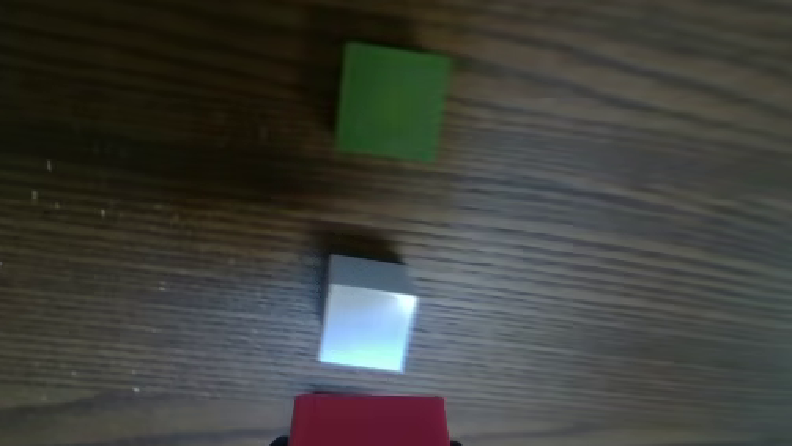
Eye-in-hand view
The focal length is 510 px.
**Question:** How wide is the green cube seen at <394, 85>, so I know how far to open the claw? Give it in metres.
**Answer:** About 0.026 metres.

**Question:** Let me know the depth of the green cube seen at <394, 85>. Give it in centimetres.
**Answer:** About 12.5 centimetres.

